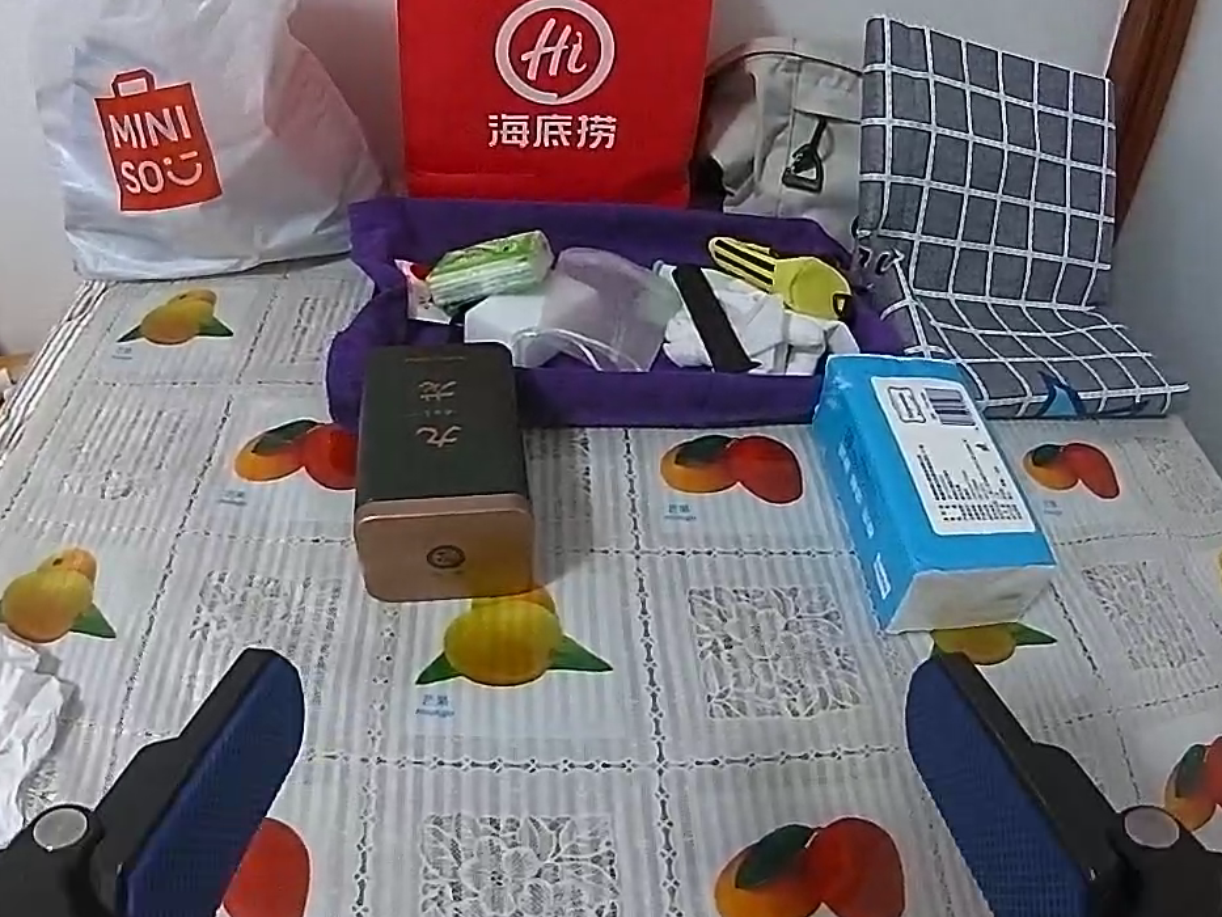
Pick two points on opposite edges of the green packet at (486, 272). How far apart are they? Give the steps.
True size ≈ 8.5 cm
Endpoints: (427, 290), (553, 253)
Apparent size = √((553 − 427)² + (290 − 253)²) = 131 px
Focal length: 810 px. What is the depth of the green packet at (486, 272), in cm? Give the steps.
Distance = focal length × true size ÷ apparent size = 810 × 8.5 ÷ 131 = 52.6 cm
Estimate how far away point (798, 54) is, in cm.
56.8
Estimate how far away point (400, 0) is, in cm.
49.8
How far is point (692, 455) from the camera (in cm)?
47.1
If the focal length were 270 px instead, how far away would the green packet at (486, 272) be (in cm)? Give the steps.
Distance = focal length × true size ÷ apparent size = 270 × 8.5 ÷ 131 = 17.5 cm
